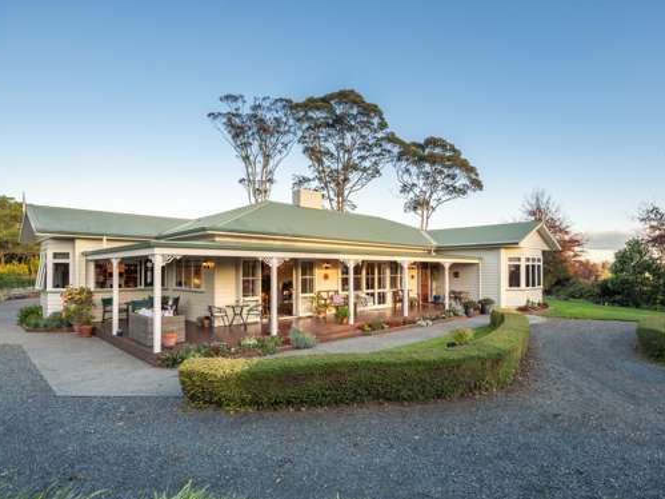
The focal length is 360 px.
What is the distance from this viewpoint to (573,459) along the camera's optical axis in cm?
403

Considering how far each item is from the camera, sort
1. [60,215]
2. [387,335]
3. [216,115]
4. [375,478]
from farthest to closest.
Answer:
1. [216,115]
2. [60,215]
3. [387,335]
4. [375,478]

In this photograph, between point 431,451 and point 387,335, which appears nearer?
point 431,451

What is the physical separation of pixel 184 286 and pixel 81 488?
34.8ft

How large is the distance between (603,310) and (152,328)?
2096 cm

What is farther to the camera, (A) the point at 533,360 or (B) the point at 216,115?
(B) the point at 216,115

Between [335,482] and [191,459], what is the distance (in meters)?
1.77

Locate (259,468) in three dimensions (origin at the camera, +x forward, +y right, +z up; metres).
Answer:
(3.98, -0.81, -2.46)

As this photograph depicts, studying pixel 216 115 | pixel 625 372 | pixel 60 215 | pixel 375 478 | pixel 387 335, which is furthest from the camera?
pixel 216 115

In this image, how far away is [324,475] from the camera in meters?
3.81

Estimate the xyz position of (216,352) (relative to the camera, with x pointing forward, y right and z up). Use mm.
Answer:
(8502, -2709, -2446)

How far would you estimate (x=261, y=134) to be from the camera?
26.8 m

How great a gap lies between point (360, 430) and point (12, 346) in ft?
37.4

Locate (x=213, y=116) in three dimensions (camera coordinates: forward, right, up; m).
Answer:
(26.17, -8.37, 9.43)

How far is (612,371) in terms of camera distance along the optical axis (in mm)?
7728

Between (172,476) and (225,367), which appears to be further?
(225,367)

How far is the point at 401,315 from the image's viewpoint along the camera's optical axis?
14.8m

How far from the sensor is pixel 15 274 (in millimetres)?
30742

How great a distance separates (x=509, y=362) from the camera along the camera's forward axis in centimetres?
688

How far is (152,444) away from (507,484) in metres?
4.22

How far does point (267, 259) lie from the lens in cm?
1048

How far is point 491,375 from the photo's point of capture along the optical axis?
645cm

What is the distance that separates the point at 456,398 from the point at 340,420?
7.33ft
